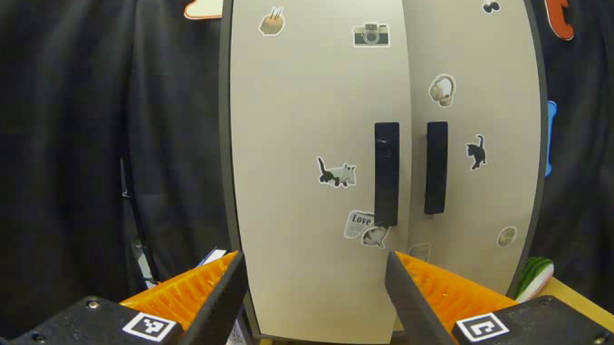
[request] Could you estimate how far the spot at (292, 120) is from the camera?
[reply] Roughly 34.8 cm
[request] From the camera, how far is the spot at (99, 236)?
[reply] Roughly 61.5 cm
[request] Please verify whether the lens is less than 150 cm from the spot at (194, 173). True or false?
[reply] True
